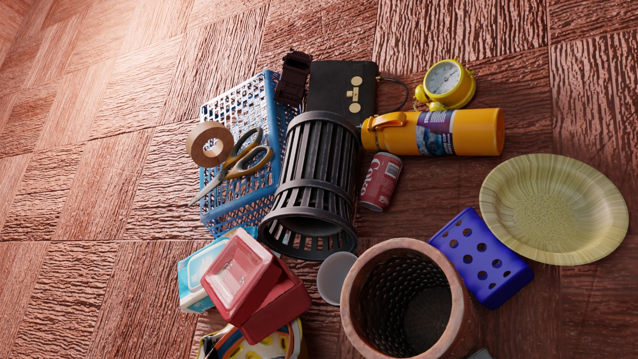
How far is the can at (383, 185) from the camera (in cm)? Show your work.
Edge pixels: (390, 153), (370, 209)
Physical size across the view ≈ 10.5 cm
Size in the image = √((390 − 370)² + (209 − 153)²) = 59 px
Focal length ≈ 460 px
Depth = focal length × physical size / size in the image = 460 × 10.5 / 59 = 81.9 cm
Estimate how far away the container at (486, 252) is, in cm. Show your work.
Edge pixels: (448, 222), (513, 295)
Physical size across the view ≈ 14.0 cm
Size in the image = √((513 − 448)² + (295 − 222)²) = 98 px
Depth = focal length × physical size / size in the image = 460 × 14.0 / 98 = 65.7 cm
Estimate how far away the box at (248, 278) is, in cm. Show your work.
Edge pixels: (230, 238), (303, 312)
Physical size across the view ≈ 17.5 cm
Size in the image = √((303 − 230)² + (312 − 238)²) = 104 px
Depth = focal length × physical size / size in the image = 460 × 17.5 / 104 = 77.4 cm
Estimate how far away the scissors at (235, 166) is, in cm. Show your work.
Edge pixels: (187, 206), (263, 131)
Physical size across the view ≈ 21.3 cm
Size in the image = √((263 − 187)² + (206 − 131)²) = 107 px
Depth = focal length × physical size / size in the image = 460 × 21.3 / 107 = 91.6 cm
